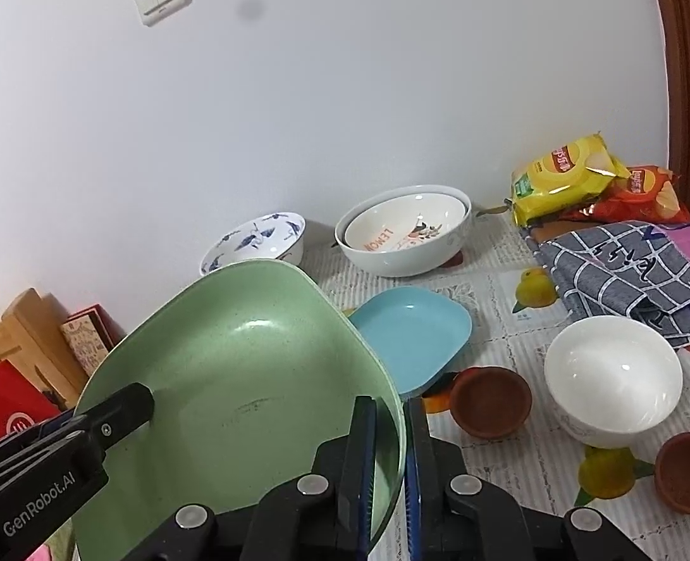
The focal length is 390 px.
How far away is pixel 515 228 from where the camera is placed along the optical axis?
0.545 meters

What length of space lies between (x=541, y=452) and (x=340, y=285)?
36.1cm

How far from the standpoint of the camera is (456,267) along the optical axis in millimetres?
515

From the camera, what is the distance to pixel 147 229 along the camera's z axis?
700 millimetres

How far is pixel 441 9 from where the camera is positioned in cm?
46.1

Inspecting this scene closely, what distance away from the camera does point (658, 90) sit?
0.456 metres

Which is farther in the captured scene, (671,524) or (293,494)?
(671,524)

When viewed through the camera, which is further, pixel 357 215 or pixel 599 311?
pixel 357 215

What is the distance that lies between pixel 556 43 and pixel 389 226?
0.410m

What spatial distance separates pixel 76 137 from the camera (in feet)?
1.955

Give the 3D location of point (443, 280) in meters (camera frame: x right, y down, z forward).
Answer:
(0.125, 0.000, 0.484)

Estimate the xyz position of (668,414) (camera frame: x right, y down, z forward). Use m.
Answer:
(0.230, 0.093, 0.196)

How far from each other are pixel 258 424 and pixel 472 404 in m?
0.231

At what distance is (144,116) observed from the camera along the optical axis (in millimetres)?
579

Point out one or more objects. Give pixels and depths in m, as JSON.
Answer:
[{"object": "blue plate", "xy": [419, 335], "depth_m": 0.425}, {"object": "blue-and-white bowl", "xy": [261, 243], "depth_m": 0.664}, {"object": "large green plate", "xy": [248, 385], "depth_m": 0.154}, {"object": "plain white bowl", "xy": [612, 379], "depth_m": 0.280}, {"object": "folded checked cloth", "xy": [659, 271], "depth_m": 0.341}]

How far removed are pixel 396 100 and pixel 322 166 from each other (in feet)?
0.523

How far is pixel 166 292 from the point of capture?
0.779 metres

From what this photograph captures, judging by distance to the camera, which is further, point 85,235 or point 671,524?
point 85,235
